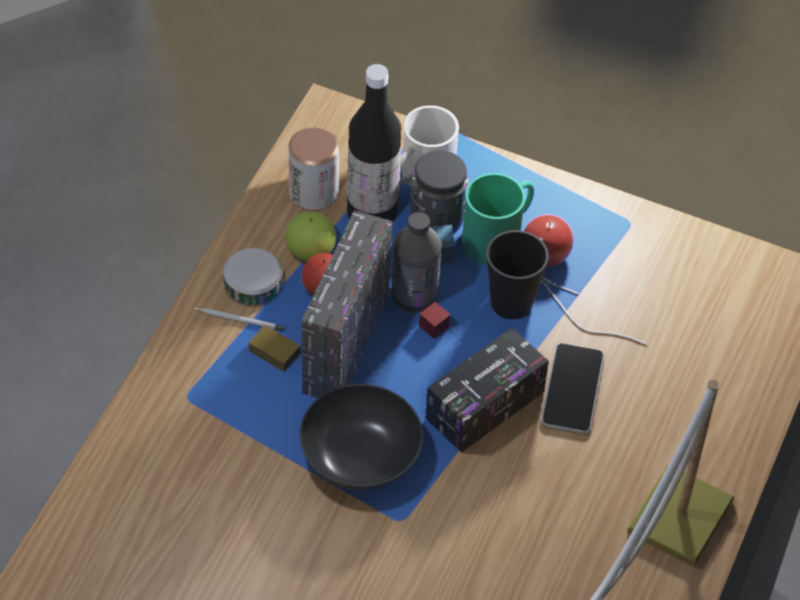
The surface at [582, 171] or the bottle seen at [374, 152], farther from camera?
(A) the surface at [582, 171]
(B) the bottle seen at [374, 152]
(A)
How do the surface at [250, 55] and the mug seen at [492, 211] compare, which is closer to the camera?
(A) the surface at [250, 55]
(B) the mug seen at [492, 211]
(B)
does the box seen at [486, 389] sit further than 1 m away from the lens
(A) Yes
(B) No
(A)
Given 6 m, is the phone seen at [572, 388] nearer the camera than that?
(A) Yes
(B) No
(A)
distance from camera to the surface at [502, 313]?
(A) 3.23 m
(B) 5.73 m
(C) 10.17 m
(A)
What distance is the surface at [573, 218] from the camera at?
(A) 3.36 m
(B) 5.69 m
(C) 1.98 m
(A)
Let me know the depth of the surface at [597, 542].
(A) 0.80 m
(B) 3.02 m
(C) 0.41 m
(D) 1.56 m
(B)
